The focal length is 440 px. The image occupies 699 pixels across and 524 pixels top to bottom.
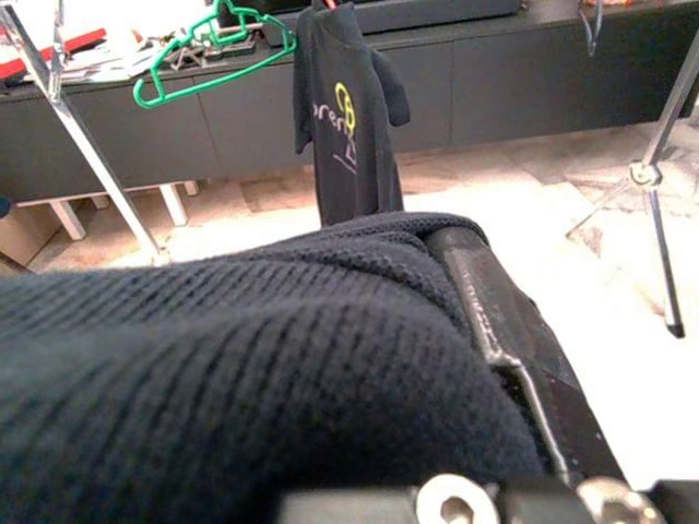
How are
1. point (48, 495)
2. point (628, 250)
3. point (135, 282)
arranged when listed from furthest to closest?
point (628, 250), point (135, 282), point (48, 495)

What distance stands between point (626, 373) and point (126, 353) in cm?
116.3

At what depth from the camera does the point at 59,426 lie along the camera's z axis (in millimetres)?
66

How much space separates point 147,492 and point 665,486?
7.5 centimetres

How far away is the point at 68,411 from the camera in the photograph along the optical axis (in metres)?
0.067

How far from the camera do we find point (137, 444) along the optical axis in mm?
67

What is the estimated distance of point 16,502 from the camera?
62mm

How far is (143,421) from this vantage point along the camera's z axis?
0.222ft

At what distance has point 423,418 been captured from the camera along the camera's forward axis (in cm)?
7.6

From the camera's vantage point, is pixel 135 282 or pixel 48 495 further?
pixel 135 282

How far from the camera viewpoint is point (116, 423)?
0.068m

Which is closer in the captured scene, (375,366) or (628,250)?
(375,366)

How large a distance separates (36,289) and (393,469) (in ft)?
0.239

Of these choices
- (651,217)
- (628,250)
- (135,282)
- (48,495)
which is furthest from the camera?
(628,250)

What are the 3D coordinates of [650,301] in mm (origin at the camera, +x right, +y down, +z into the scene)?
(808, 119, 1182)

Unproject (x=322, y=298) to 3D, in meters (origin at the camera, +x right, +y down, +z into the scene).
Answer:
(-0.005, 0.008, 0.082)

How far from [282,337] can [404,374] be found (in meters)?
0.022

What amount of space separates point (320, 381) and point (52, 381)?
0.138 ft

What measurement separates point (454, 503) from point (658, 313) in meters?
1.342

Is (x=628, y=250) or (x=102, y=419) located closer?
(x=102, y=419)

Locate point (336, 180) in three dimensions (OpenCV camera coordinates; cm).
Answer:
(-2.4, -13.6, 77.9)

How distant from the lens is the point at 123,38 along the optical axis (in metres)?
1.425

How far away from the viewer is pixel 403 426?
75 millimetres
